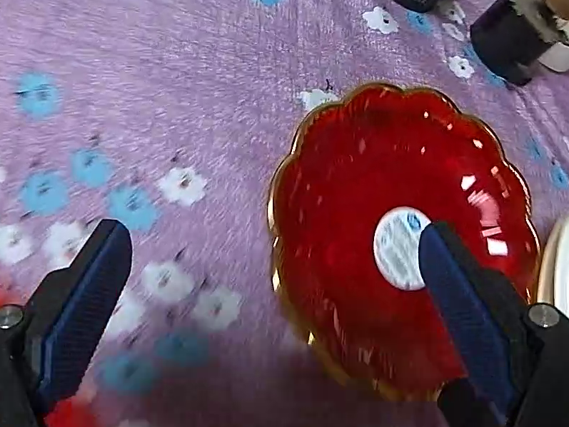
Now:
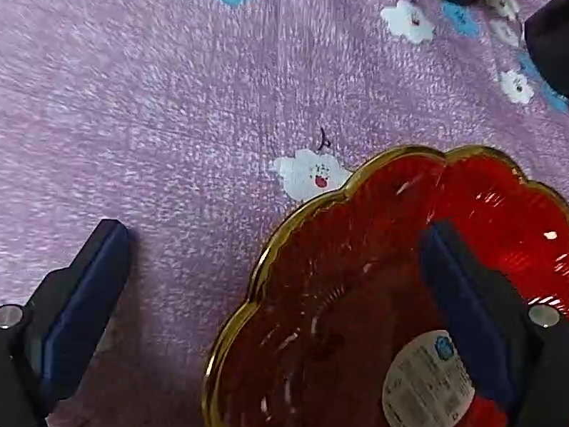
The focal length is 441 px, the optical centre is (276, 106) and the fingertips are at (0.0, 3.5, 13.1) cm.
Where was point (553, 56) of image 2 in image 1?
[491, 47]
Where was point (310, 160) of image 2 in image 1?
[320, 94]
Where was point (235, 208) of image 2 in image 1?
[278, 116]
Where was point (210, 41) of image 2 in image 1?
[257, 26]
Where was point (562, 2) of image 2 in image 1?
[495, 8]
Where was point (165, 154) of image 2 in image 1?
[236, 85]
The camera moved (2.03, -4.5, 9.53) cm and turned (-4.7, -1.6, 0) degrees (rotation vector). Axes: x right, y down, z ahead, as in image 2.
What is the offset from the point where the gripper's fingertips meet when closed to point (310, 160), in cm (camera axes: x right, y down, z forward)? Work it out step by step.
Same point in image 1: (320, 94)
Lens distortion: small
With the camera's turn undone = (320, 94) rotated by (4.7, 1.6, 0) degrees = (333, 58)
Shift in y = 58 − 160 = -102 px
Pixels from centre = 58 − 106 = -48 px
Depth = (focal length × move down − pixels from centre × move ahead) ÷ shift = (441 × (-4.5) − (-48) × 9.53) ÷ (-102) = (-1984.5 − (-457.44)) ÷ (-102) = -1527.06 ÷ (-102) = 15.0 cm
Right of the camera = (x − centre x) × depth ÷ focal length = (310 − 276) × 15.0 ÷ 441 = 1.2 cm
Down from the camera = (y − centre y) × depth ÷ focal length = (160 − 106) × 15.0 ÷ 441 = 1.8 cm
Offset = (right, down, depth) − fingertips = (1.2, 1.8, 15.0) − (0.0, 3.5, 13.1) = (1.2, -1.7, 1.9) cm
Between the fingers? no
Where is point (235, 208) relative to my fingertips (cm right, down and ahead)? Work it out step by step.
Same point in image 1: (278, 116)
Lens distortion: small
With the camera's turn undone = (278, 116) rotated by (4.7, 1.6, 0) degrees = (290, 80)
Shift in y = 80 − 208 = -128 px
Pixels from centre = 80 − 106 = -26 px
Depth = (focal length × move down − pixels from centre × move ahead) ÷ shift = (441 × (-4.5) − (-26) × 9.53) ÷ (-128) = (-1984.5 − (-247.78)) ÷ (-128) = -1736.72 ÷ (-128) = 13.6 cm
Right of the camera = (x − centre x) × depth ÷ focal length = (235 − 276) × 13.6 ÷ 441 = -1.3 cm
Down from the camera = (y − centre y) × depth ÷ focal length = (208 − 106) × 13.6 ÷ 441 = 3.1 cm
Offset = (right, down, depth) − fingertips = (-1.3, 3.1, 13.6) − (0.0, 3.5, 13.1) = (-1.3, -0.4, 0.5) cm
Between the fingers? maybe
